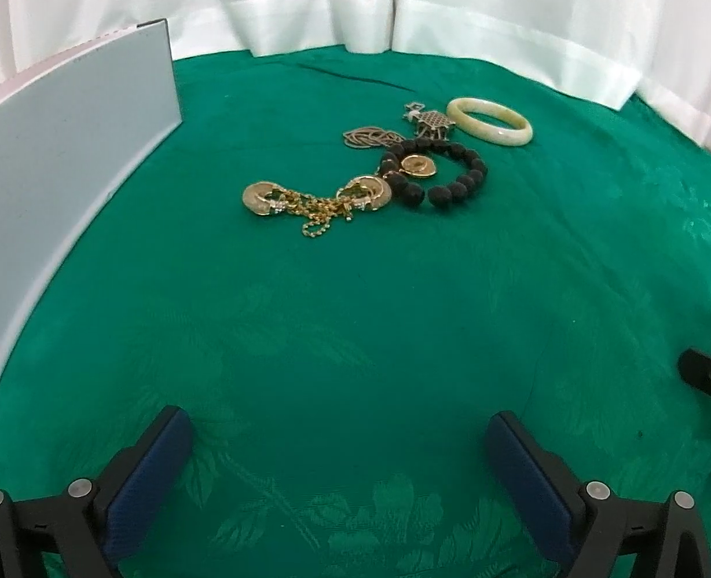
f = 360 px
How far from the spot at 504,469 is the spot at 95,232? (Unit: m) ~0.220 m
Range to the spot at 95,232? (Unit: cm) ~16.0 cm
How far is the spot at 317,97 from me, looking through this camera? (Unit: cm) ~28.3 cm
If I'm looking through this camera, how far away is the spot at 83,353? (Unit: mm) ~112 mm
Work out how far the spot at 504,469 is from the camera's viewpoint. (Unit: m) ~0.088 m
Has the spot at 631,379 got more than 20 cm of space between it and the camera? No
